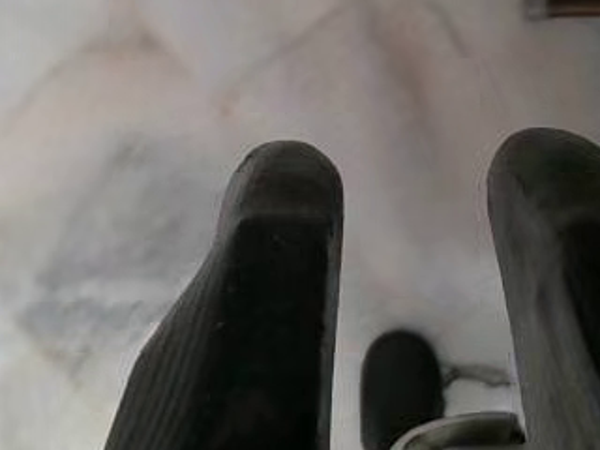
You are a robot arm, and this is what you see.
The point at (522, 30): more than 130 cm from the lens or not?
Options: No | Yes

No

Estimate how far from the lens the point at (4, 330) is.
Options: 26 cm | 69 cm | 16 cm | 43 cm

69 cm

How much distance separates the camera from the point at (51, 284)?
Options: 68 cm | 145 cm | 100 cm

68 cm

